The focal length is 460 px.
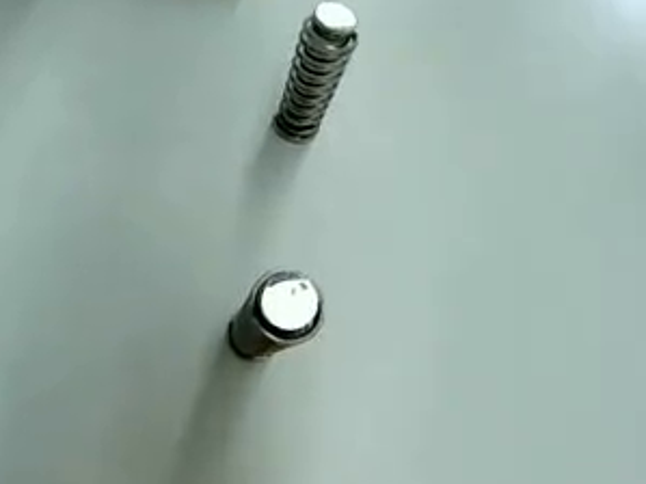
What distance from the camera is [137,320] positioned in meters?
0.136

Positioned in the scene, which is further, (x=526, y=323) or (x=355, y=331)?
(x=526, y=323)

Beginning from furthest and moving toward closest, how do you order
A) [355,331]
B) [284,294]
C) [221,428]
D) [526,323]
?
1. [526,323]
2. [355,331]
3. [221,428]
4. [284,294]

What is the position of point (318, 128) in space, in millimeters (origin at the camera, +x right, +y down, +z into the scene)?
(0, -43, 170)

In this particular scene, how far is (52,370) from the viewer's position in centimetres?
12.3

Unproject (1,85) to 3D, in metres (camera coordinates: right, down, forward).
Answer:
(-0.126, -0.076, 0.151)

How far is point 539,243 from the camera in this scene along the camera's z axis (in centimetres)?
19.3

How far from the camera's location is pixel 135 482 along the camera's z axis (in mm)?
120

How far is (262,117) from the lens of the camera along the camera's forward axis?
17.2 cm

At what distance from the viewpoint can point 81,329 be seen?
0.427 feet

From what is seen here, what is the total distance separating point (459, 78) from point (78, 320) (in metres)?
0.200

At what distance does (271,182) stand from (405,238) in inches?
2.10

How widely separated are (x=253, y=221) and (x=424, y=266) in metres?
0.066

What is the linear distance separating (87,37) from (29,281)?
0.112 m

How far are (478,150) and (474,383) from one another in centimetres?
10.1

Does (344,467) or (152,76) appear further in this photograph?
(152,76)

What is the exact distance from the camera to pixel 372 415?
5.84 inches

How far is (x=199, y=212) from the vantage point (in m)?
0.153

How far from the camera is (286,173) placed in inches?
6.57

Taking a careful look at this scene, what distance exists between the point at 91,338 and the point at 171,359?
0.028 m

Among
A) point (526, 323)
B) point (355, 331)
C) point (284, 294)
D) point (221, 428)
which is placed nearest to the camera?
point (284, 294)

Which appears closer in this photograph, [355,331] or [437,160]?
[355,331]

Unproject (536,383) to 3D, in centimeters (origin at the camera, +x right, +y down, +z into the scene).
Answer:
(9.4, 5.2, 17.2)
